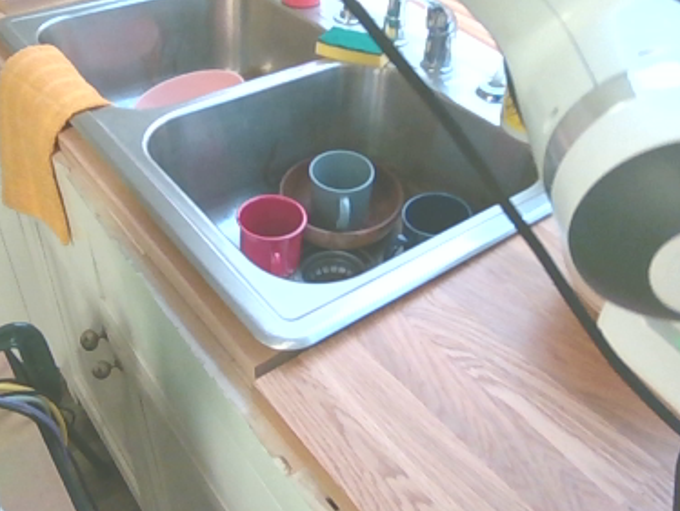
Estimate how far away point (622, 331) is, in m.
0.428
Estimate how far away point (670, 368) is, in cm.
40.2
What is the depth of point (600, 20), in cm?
32.0
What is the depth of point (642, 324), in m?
0.412
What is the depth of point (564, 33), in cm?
32.9
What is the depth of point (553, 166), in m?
0.297
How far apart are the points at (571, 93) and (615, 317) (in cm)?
19.1
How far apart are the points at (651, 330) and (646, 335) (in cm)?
0.6
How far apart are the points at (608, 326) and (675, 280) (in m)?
0.199
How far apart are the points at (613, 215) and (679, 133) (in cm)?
3.5
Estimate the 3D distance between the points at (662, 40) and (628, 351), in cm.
21.5
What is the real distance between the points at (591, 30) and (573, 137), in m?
0.065
